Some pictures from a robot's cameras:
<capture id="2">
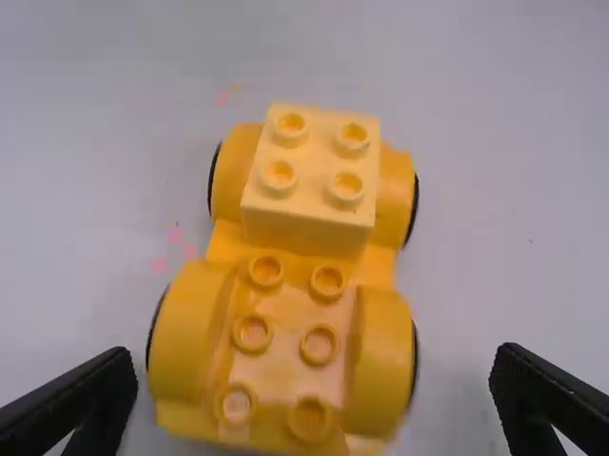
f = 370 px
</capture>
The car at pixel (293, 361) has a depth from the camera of 3 inches.
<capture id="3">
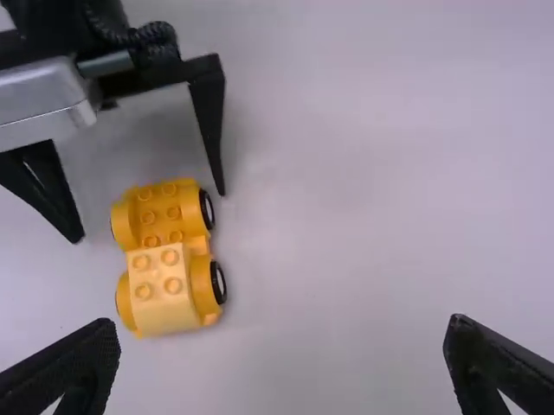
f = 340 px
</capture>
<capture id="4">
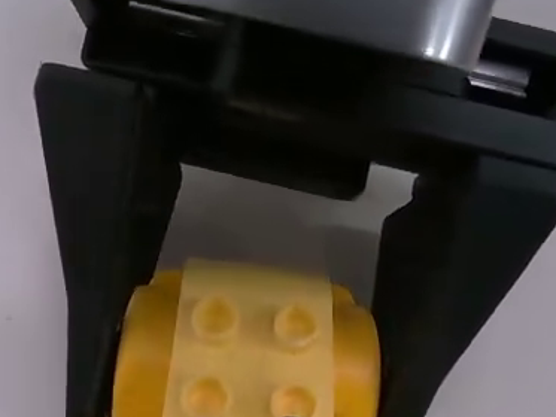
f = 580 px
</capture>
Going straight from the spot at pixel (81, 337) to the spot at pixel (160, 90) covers 2 inches.
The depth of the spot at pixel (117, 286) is 4 inches.
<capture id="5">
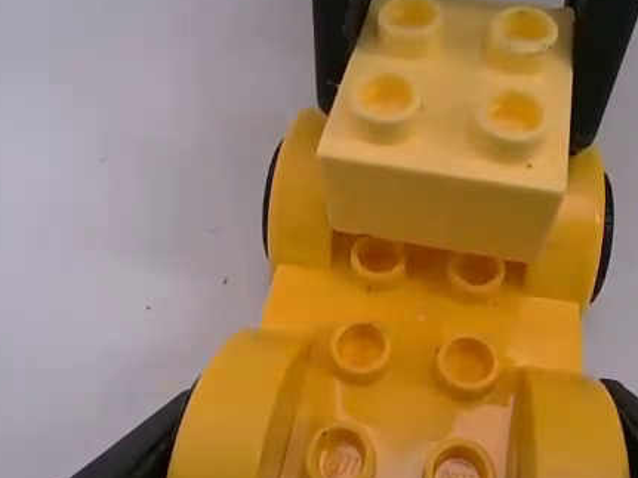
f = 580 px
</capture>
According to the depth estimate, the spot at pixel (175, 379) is 4 inches from the camera.
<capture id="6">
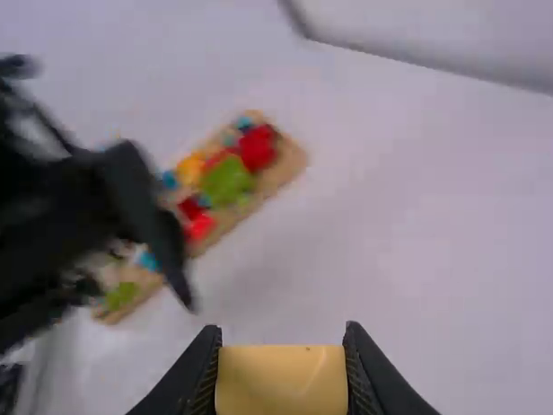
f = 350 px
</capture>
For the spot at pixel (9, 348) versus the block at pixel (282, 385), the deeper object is the spot at pixel (9, 348).
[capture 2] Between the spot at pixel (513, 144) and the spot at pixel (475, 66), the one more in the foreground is the spot at pixel (513, 144).
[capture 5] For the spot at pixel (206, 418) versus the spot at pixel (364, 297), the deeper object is the spot at pixel (364, 297).
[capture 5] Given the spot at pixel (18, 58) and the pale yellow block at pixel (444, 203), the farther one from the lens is the spot at pixel (18, 58).
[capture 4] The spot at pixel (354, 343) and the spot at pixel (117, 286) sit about 2 inches from each other.
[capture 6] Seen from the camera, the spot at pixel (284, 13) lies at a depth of 29 inches.
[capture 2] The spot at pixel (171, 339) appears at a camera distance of 3 inches.
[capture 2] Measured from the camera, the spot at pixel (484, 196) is 6 inches away.
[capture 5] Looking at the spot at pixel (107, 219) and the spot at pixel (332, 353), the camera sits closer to the spot at pixel (332, 353).
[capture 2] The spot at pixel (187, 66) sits 7 inches from the camera.
